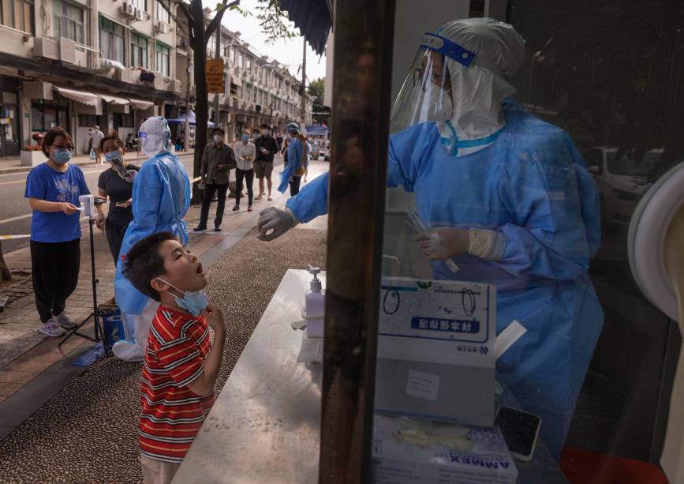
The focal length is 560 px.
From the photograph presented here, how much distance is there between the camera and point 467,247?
1.51m

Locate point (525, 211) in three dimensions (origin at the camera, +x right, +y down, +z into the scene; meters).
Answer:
(0.51, -0.08, 1.56)

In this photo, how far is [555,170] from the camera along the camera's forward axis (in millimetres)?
1547

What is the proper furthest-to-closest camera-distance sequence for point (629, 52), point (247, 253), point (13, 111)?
point (13, 111) → point (247, 253) → point (629, 52)

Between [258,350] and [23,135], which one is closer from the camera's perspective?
[258,350]

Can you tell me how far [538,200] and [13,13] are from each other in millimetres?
26007

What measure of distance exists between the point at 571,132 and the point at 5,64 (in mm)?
24458

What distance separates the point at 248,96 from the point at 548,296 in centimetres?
6264

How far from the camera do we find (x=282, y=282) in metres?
3.65

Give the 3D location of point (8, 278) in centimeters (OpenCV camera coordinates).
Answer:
(-340, 37, 566)

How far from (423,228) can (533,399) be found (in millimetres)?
566

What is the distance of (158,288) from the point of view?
2.08 metres

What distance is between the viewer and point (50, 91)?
2372 centimetres

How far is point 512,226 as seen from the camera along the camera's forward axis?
5.07 feet

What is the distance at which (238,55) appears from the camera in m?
54.6

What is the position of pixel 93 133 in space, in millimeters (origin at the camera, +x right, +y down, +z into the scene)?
(-11525, -5012, 25781)

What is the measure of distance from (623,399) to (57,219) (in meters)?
4.15

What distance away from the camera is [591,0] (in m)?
2.00

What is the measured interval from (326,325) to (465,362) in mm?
398

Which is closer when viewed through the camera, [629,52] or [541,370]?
[541,370]

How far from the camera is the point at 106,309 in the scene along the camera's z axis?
420 cm

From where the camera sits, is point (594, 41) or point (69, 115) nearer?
point (594, 41)

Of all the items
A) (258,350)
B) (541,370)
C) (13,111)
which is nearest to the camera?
(541,370)
